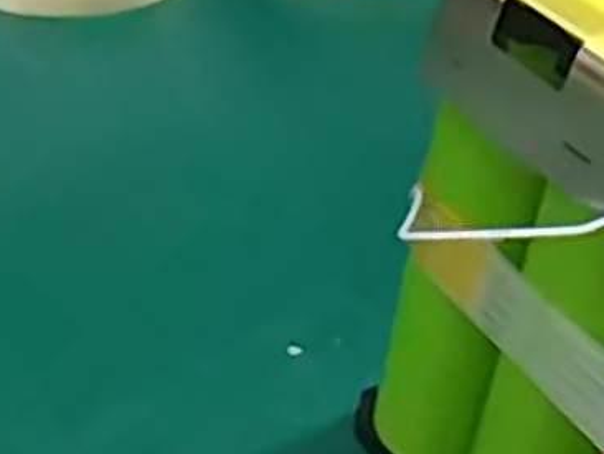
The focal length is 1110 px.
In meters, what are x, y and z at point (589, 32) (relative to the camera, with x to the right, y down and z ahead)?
(0.050, -0.034, 0.192)

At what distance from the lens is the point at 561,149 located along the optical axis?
0.650 ft

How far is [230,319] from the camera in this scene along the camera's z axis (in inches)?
13.29

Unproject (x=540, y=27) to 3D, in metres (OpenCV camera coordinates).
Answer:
(0.043, -0.036, 0.199)

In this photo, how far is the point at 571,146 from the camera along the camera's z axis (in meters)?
0.196

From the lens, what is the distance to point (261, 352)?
0.326 m

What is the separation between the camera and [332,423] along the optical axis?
304 millimetres

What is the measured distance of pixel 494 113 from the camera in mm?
211

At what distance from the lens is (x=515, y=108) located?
206 mm

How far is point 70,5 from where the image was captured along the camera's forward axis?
0.462 m

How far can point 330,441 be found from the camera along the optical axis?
0.989ft
